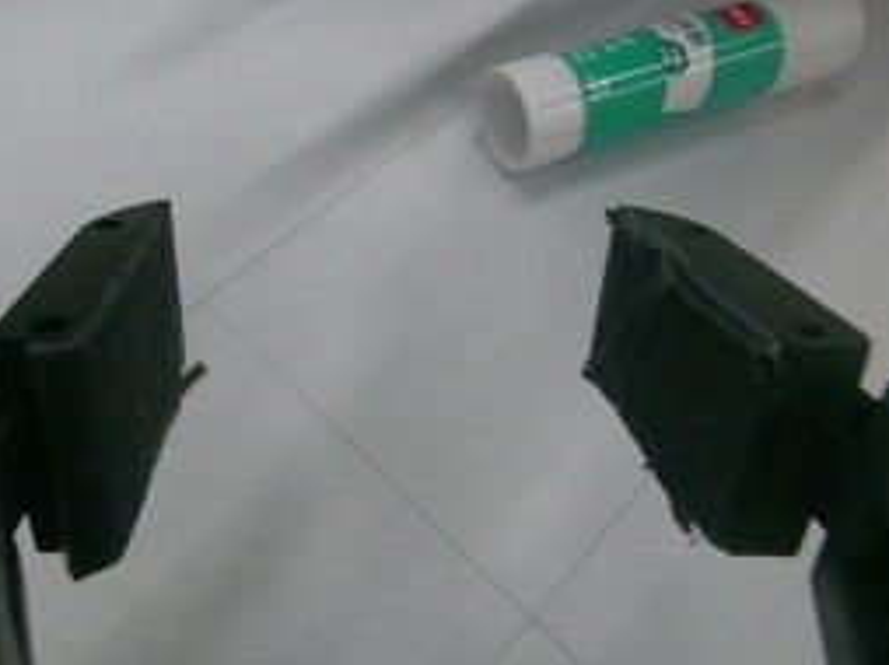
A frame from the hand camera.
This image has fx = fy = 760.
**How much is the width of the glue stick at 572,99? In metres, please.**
The real-world width of the glue stick at 572,99 is close to 0.024 m.

